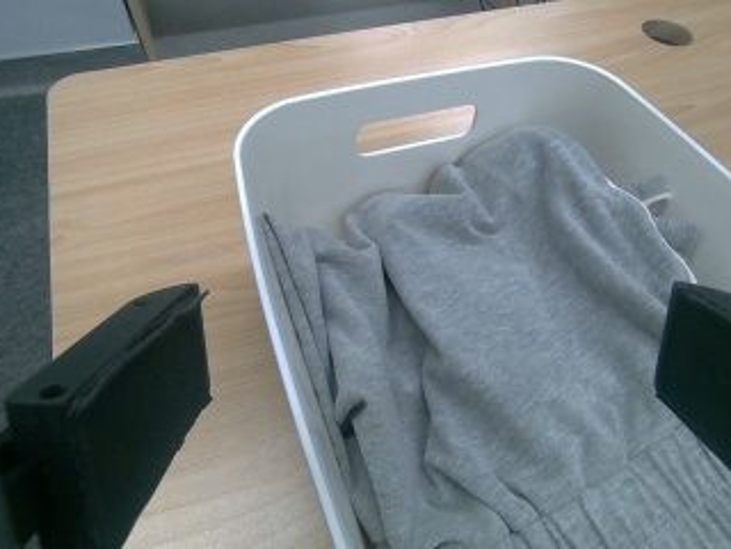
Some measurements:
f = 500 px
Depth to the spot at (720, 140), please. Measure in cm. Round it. 38 centimeters
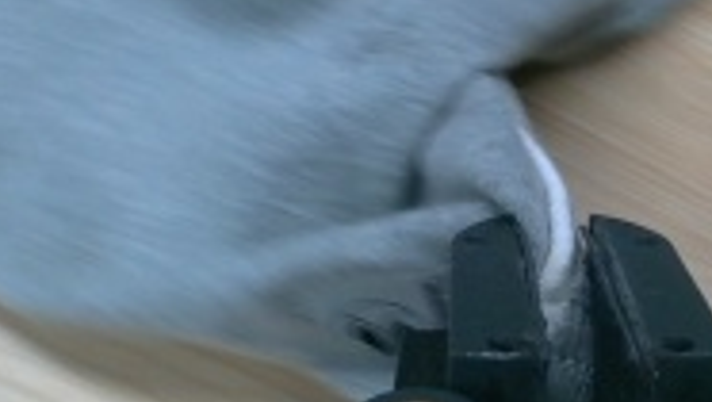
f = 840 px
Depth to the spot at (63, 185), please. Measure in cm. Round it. 17 centimeters
